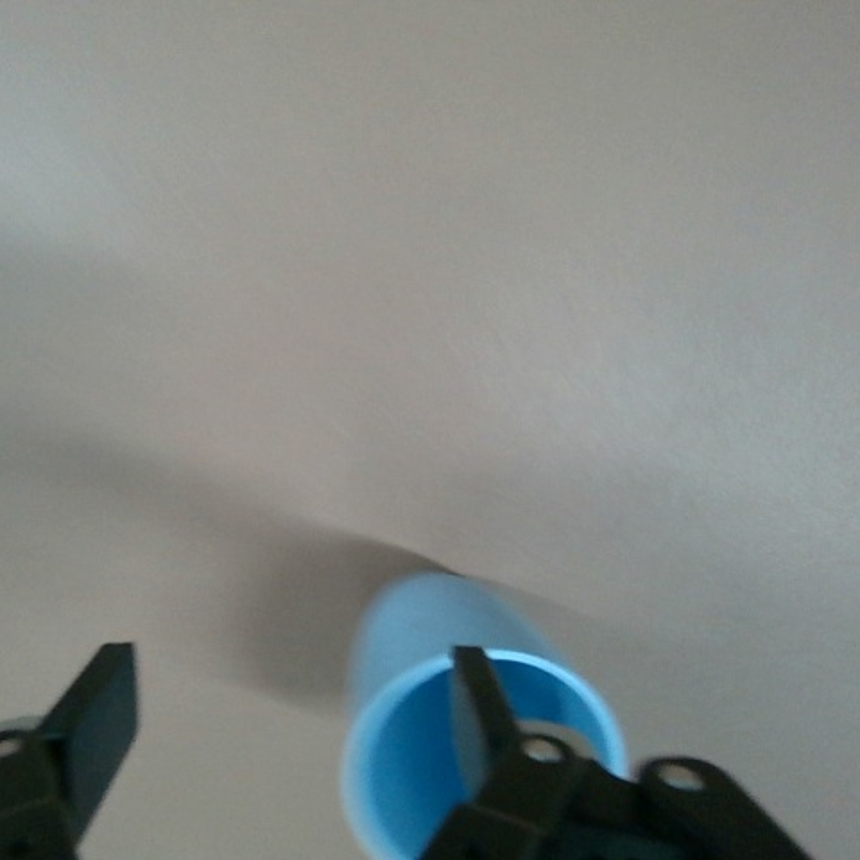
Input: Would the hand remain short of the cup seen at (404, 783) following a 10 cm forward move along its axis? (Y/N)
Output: N.
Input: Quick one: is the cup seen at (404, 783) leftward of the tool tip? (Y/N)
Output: N.
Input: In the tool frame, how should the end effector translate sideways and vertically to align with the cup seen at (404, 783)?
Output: 3.1 cm to the right, then 4.7 cm down.
